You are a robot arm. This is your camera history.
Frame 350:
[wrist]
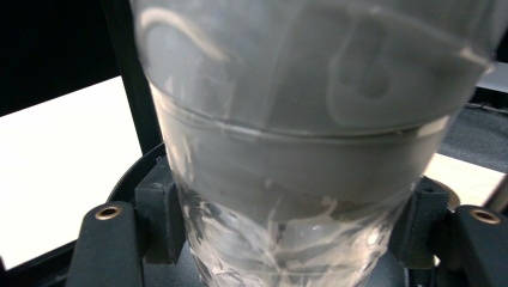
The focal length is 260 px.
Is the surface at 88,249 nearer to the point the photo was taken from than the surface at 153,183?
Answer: yep
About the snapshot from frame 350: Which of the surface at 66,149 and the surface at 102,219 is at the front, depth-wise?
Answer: the surface at 102,219
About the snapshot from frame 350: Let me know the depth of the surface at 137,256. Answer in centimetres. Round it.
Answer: 5 cm
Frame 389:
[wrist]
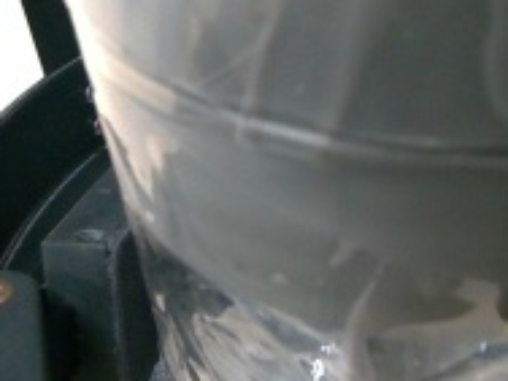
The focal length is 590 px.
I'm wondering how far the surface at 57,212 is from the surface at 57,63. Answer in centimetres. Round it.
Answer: 5 cm
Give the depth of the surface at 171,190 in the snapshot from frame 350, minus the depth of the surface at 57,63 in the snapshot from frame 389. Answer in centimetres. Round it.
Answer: -14 cm
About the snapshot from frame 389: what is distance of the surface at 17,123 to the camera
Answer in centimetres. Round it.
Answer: 19 cm
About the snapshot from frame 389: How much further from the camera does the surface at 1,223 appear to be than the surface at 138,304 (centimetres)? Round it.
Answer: 11 cm
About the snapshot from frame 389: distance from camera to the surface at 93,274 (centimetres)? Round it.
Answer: 8 cm
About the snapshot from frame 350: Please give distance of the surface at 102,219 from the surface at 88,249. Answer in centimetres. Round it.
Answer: 1 cm
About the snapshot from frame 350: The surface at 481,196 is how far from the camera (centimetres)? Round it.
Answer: 27 cm
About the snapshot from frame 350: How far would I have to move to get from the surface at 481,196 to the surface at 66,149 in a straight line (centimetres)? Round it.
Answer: 48 cm
